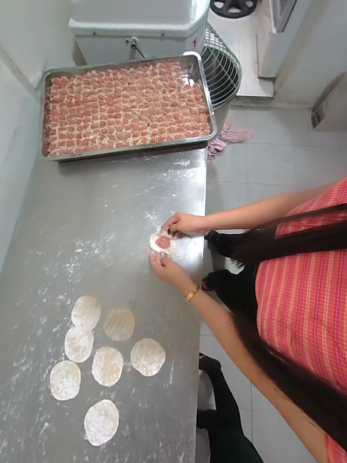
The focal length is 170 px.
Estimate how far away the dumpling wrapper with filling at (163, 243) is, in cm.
49.7
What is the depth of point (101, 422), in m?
0.409
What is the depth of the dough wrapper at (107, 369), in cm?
44.5
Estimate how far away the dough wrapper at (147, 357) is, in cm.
44.4
